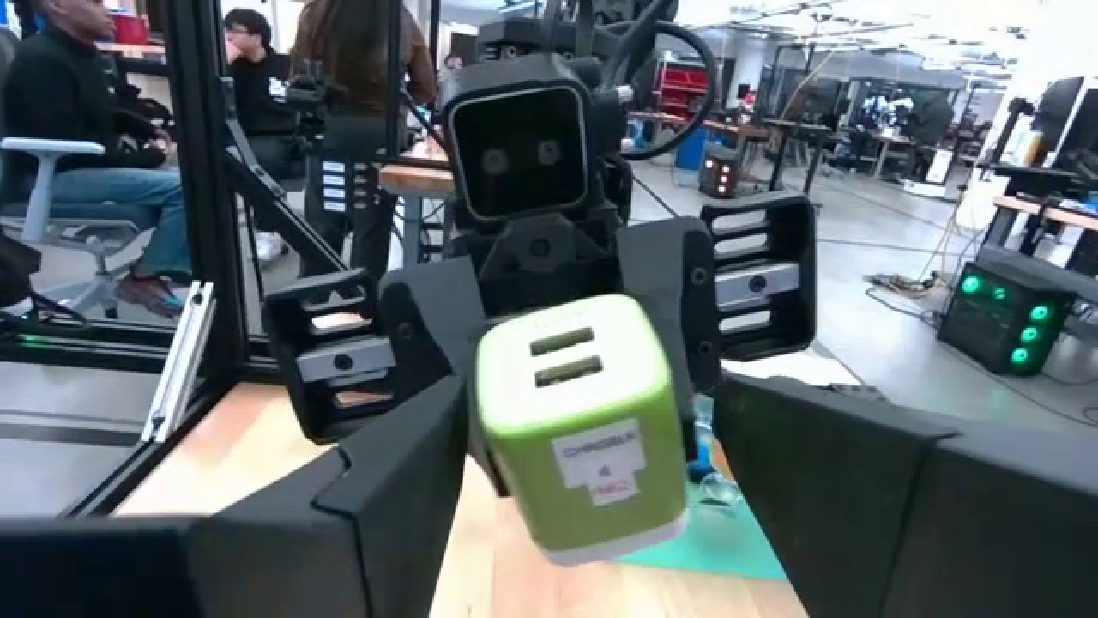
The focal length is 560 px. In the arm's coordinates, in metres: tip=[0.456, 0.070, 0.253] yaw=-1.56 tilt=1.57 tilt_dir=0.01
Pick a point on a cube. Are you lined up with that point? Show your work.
Cube: pixel (575, 436)
Going straight down, the gripper lands at: (600, 400)
Error right in the picture ≈ -0.006 m
Error up in the picture ≈ -0.019 m
Picture right, in the arm's axes = (cos(yaw), sin(yaw)) = (cos(-1.56), sin(-1.56)) = (0.011, -1.000)
Picture up, in the arm's axes = (-sin(yaw), cos(yaw)) = (1.000, 0.011)
Move = error right × picture right + error up × picture up = -0.006 × (0.011, -1.000) + (-0.019) × (1.000, 0.011) = (-0.019, 0.006) m
New position = tip + move = (0.456, 0.070) + (-0.019, 0.006) = (0.437, 0.076) m
Distance to move = √((-0.019)² + 0.006²) = 0.01992 m
Lined up (within 0.02 m)? 0.01992 < 0.02, so yes
